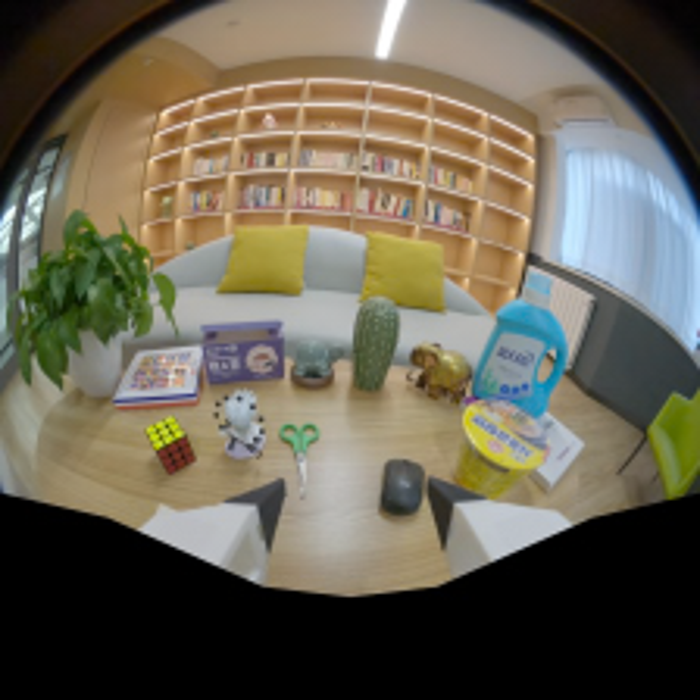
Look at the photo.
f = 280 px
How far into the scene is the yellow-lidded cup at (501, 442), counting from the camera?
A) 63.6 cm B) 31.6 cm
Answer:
B
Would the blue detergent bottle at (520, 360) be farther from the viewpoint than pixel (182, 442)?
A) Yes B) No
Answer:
A
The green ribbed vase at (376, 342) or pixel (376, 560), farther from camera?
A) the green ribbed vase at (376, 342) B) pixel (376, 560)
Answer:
A
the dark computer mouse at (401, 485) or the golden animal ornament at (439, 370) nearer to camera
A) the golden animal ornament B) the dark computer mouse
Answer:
B
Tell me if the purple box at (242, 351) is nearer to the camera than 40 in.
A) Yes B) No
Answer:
A
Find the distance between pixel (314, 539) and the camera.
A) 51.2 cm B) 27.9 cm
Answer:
B
